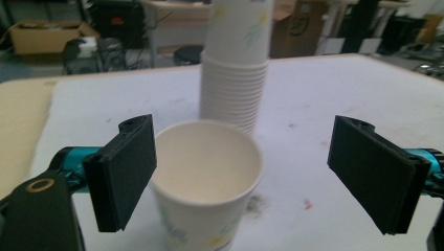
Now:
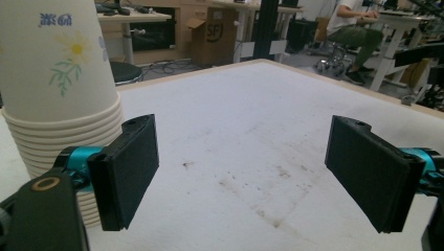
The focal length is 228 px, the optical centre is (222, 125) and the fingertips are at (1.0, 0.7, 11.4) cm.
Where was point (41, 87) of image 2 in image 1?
[238, 40]
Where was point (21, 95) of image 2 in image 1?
[222, 44]
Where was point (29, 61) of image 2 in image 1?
[237, 22]
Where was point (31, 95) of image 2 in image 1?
[229, 44]
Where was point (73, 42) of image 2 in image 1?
[262, 13]
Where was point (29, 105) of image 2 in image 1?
[225, 50]
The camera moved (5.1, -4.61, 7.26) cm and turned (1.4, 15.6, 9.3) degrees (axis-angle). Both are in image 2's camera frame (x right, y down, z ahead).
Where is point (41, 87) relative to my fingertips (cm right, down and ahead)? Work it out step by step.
Match in image 1: (238, 40)
Lens distortion: small
Without the rotation = (238, 40) rotated by (-1.4, -15.6, -9.3) degrees = (162, 48)
Shift in x = 162 - 41 = 121 px
Pixels from centre = 162 - 222 = -60 px
Depth = (focal length * move right - pixels from centre * move ahead) / shift = (228 * 5.1 - (-60) * 7.26) / 121 = (1162.8 - (-435.6)) / 121 = 1598.4 / 121 = 13.2 cm
Right of the camera = (x - centre x) * depth / focal length = (41 - 222) * 13.2 / 228 = -10.5 cm
Down from the camera = (y - centre y) * depth / focal length = (87 - 125) * 13.2 / 228 = -2.2 cm
From the fingertips = (right, down, depth) - fingertips = (-10.5, -2.2, 13.2) - (1.0, 0.7, 11.4) = (-11.5, -2.9, 1.8) cm
Is that point where the fingertips would close? no
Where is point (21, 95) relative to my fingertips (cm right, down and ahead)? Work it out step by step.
Match in image 1: (222, 44)
Lens distortion: small
Without the rotation = (222, 44) rotated by (-1.4, -15.6, -9.3) degrees = (145, 53)
Shift in x = 145 - 21 = 124 px
Pixels from centre = 145 - 222 = -77 px
Depth = (focal length * move right - pixels from centre * move ahead) / shift = (228 * 5.1 - (-77) * 7.26) / 124 = (1162.8 - (-559.02)) / 124 = 1721.82 / 124 = 13.9 cm
Right of the camera = (x - centre x) * depth / focal length = (21 - 222) * 13.9 / 228 = -12.3 cm
Down from the camera = (y - centre y) * depth / focal length = (95 - 125) * 13.9 / 228 = -1.8 cm
From the fingertips = (right, down, depth) - fingertips = (-12.3, -1.8, 13.9) - (1.0, 0.7, 11.4) = (-13.3, -2.5, 2.5) cm
Is that point where the fingertips would close? no
